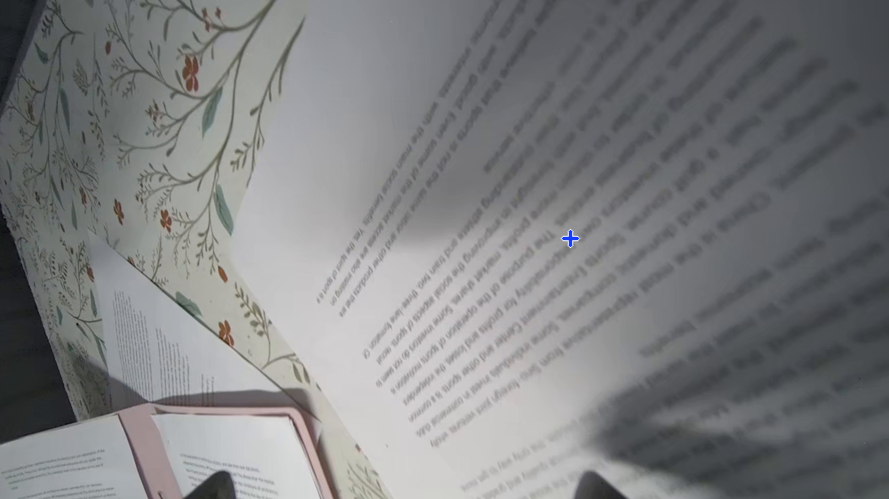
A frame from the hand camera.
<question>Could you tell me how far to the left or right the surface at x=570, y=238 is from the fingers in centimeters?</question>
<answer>Estimate: 4.6 centimeters right.</answer>
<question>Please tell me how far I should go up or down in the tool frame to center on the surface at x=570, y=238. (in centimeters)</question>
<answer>About 5.9 centimeters up.</answer>
